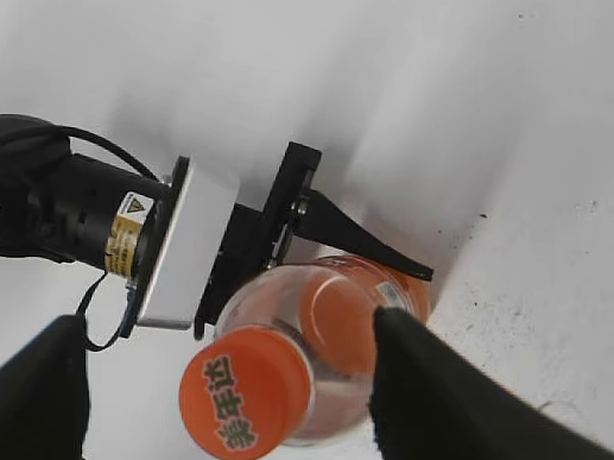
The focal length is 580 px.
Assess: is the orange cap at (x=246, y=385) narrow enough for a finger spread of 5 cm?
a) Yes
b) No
a)
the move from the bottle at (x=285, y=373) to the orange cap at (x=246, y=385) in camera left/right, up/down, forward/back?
left 0.9 cm, down 0.3 cm, back 0.1 cm
